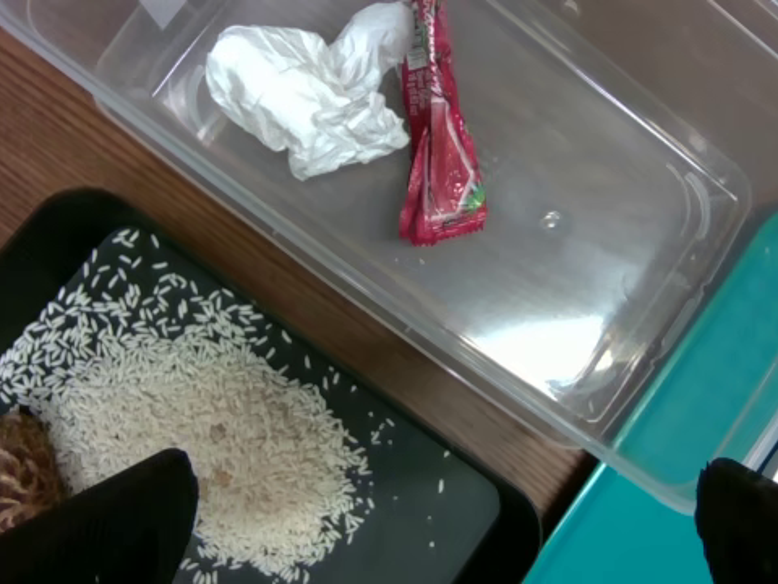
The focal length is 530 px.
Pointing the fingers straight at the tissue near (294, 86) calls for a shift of 0.065m left and 0.053m up.
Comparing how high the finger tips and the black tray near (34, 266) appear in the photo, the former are lower.
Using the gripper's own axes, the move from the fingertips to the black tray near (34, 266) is 0.187m left, 0.020m down and 0.146m forward.
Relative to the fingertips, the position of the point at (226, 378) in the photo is higher.
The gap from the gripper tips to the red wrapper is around 0.179m.
